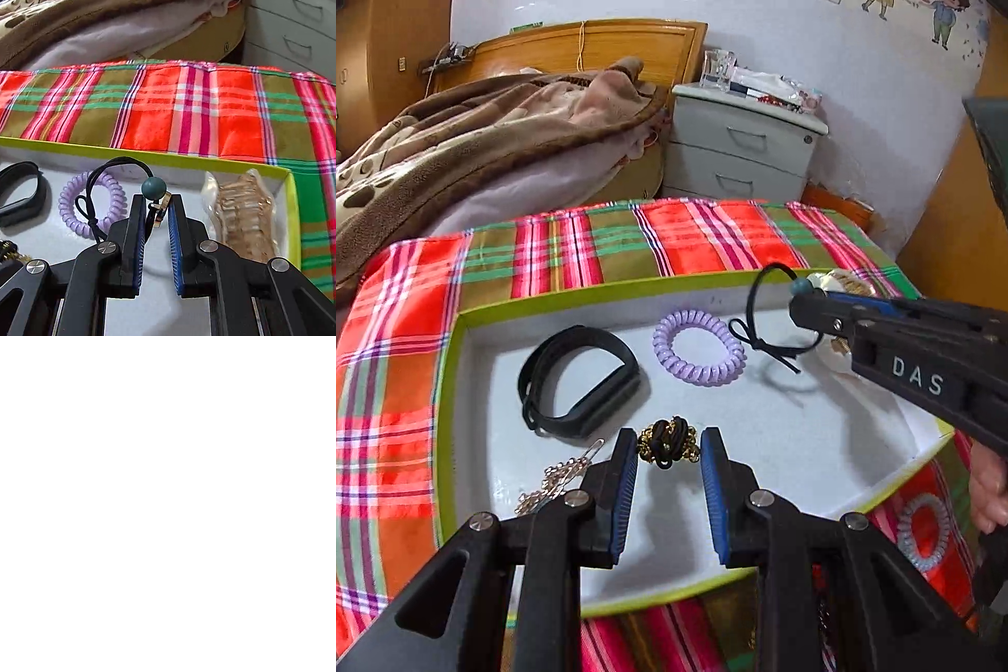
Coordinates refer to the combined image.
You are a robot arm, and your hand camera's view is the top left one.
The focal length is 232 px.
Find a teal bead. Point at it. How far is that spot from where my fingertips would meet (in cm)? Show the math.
Where the fingertips would meet: at (156, 208), depth ≈ 12.9 cm
Teal bead: at (153, 187), depth ≈ 11.7 cm
Forward = object depth - fingertip depth = 11.7 - 12.9 = -1.2 cm
Right of the fingertips ≈ -0.1 cm
Down from the fingertips ≈ -1.4 cm
Distance = √(forward² + right² + down²) = √((-1.2)² + (-0.1)² + (-1.4)²) = 1.8 cm
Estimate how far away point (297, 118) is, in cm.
19.7
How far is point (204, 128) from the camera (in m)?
0.200
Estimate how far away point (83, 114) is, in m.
0.225
